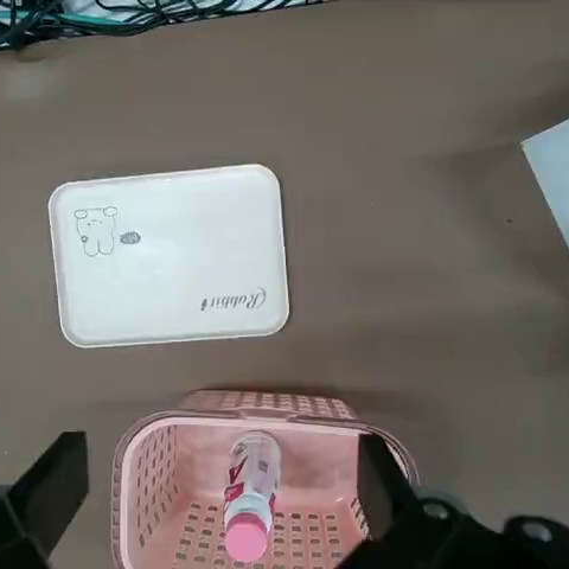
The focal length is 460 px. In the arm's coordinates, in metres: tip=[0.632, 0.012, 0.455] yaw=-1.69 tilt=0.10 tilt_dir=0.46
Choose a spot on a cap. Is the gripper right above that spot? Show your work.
Cap: pixel (245, 538)
Spot straight below the gripper: (269, 315)
Gap right in the image ≈ -0.016 m
Gap up in the image ≈ -0.187 m
Image right, in the arm's axes = (cos(yaw), sin(yaw)) = (cos(-1.69), sin(-1.69)) = (-0.119, -0.993)
Image up, in the arm's axes = (-sin(yaw), cos(yaw)) = (0.993, -0.119)
Move = gap right × image right + gap up × image up = -0.016 × (-0.119, -0.993) + (-0.187) × (0.993, -0.119) = (-0.184, 0.038) m
Target = tip + move = (0.632, 0.012) + (-0.184, 0.038) = (0.448, 0.050) m
Length of the move = √((-0.184)² + 0.038²) = 0.188 m
Lined up (within 0.02 m)? 0.188 ≥ 0.02, so no
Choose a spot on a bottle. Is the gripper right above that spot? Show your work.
Bottle: pixel (254, 465)
Spot straight below the gripper: (269, 315)
Gap right in the image ≈ -0.014 m
Gap up in the image ≈ -0.158 m
Image right, in the arm's axes = (cos(yaw), sin(yaw)) = (cos(-1.69), sin(-1.69)) = (-0.119, -0.993)
Image up, in the arm's axes = (-sin(yaw), cos(yaw)) = (0.993, -0.119)
Move = gap right × image right + gap up × image up = -0.014 × (-0.119, -0.993) + (-0.158) × (0.993, -0.119) = (-0.155, 0.033) m
Target = tip + move = (0.632, 0.012) + (-0.155, 0.033) = (0.477, 0.045) m
Length of the move = √((-0.155)² + 0.033²) = 0.158 m
Lined up (within 0.02 m)? 0.158 ≥ 0.02, so no
